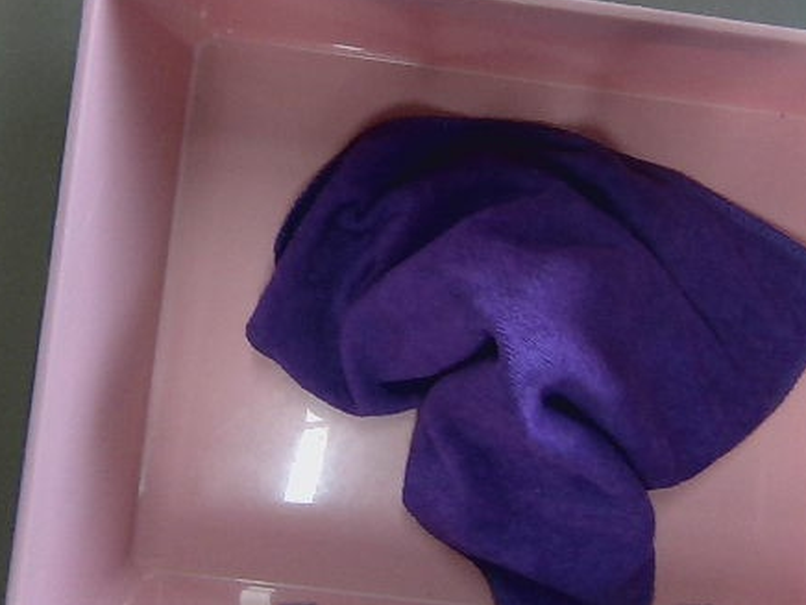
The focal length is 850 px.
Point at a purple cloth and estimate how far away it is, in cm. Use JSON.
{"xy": [590, 324], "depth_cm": 31.5}
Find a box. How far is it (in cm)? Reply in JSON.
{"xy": [195, 494], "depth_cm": 34.8}
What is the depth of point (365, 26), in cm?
32.1
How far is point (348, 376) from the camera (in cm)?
32.5
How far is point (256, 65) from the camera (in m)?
0.350
